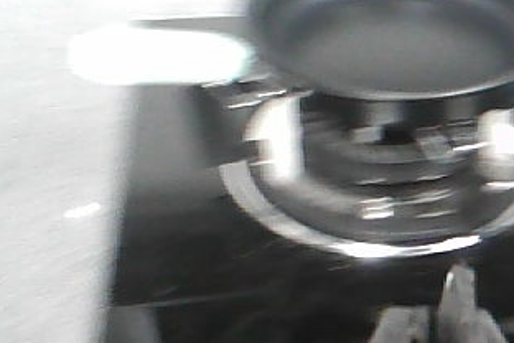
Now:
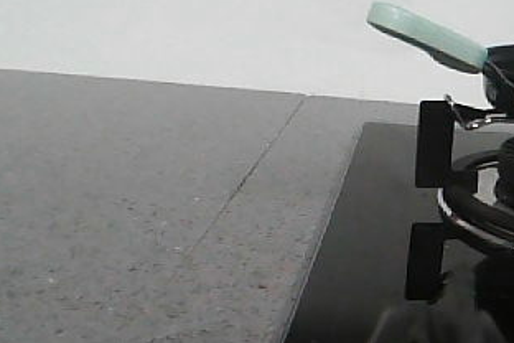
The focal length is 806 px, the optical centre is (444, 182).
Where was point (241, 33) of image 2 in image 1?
out of view
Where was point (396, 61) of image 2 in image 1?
out of view
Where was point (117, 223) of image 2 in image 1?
out of view
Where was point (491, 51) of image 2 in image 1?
out of view
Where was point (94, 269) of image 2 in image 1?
out of view
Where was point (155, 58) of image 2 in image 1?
out of view
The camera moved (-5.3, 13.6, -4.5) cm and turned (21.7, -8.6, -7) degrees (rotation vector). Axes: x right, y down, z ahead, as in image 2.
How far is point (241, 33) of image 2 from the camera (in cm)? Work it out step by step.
In image 1: out of view, so can't triangulate
Estimated depth ≈ 71.7 cm
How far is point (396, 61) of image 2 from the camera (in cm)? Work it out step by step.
In image 1: out of view, so can't triangulate
Estimated depth ≈ 72.7 cm
